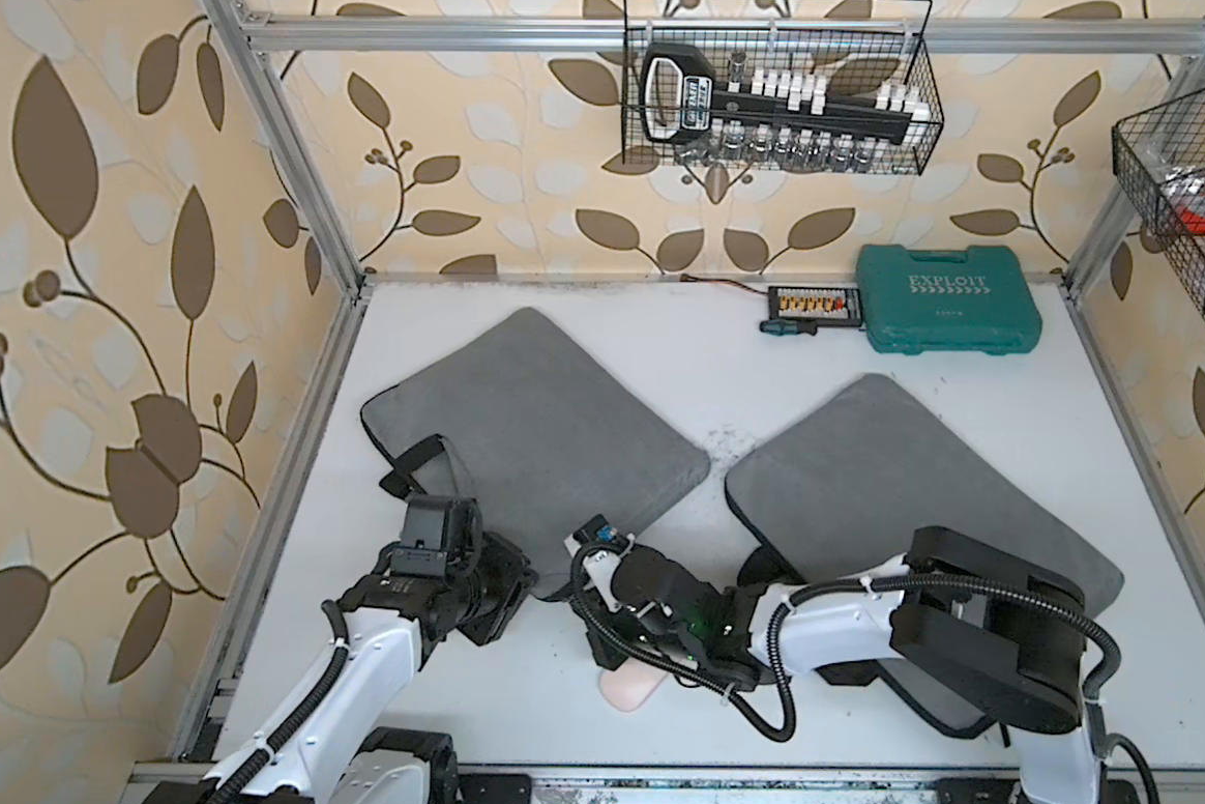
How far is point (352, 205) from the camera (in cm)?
116.4
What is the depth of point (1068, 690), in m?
0.48
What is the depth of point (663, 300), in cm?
122.0
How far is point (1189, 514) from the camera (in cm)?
101.7
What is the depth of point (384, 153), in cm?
109.5
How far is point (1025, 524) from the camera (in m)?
0.94
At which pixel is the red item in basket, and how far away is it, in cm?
(1200, 213), 82.3 cm
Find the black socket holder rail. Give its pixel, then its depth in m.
(680, 102), 0.868 m
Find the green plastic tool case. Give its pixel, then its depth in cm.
(979, 300), 114.3 cm
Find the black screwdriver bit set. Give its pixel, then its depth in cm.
(792, 310), 117.3 cm
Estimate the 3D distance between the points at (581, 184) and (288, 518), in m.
0.61
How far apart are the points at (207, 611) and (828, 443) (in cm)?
80.1
